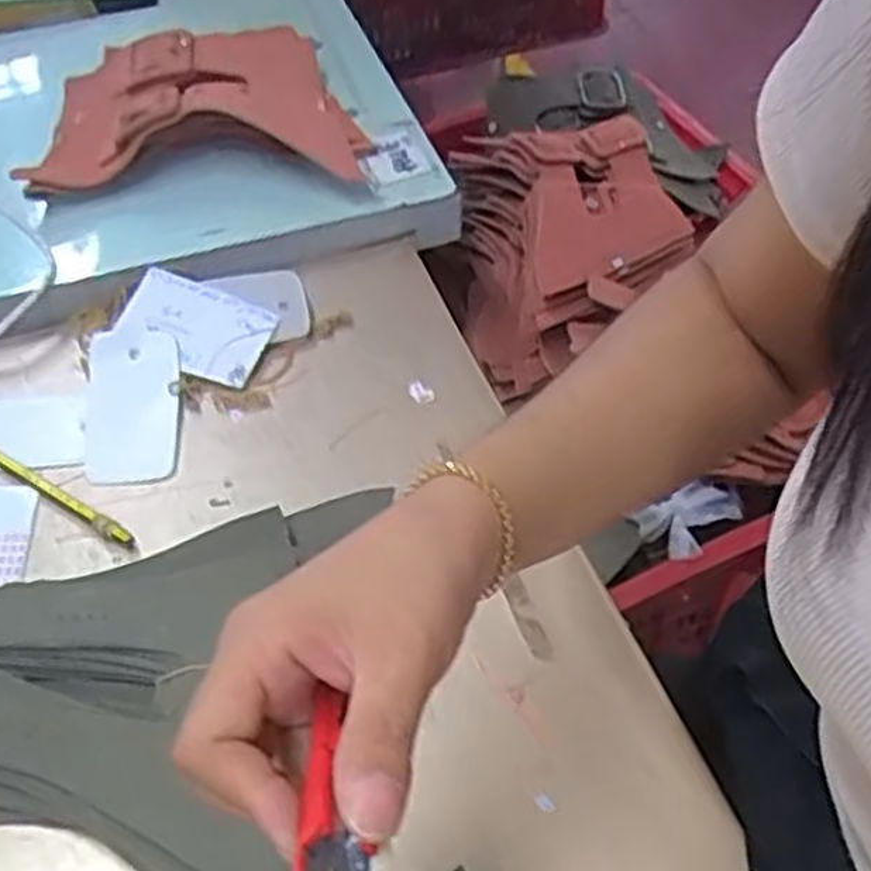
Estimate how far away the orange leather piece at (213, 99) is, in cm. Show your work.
Edges: (17, 169), (365, 155)
Actual size ~ 24.2 cm
Apparent size = sqrt((365 - 17)**2 + (169 - 155)**2) = 348 px
Focal length ~ 980 px
Distance from the camera = focal length * actual size / apparent size = 980 * 24.2 / 348 = 68.1 cm
